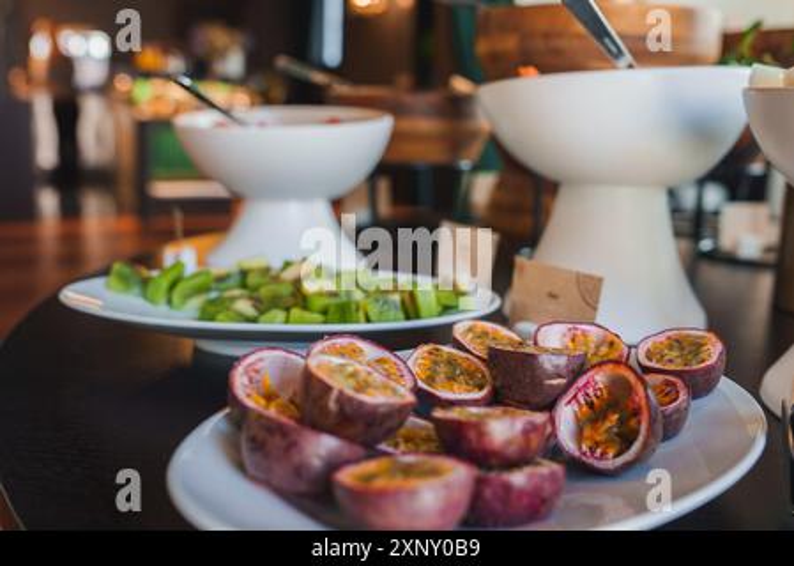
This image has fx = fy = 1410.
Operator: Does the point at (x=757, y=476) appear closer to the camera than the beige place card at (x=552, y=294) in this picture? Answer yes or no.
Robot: yes
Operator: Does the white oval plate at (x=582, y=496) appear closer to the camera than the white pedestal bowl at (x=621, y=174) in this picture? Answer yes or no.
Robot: yes
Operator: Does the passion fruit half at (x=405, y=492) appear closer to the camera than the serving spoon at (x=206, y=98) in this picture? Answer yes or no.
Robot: yes
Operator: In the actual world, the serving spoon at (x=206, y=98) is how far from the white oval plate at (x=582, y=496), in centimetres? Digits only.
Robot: 67.2
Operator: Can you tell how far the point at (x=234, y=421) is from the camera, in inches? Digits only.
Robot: 27.1
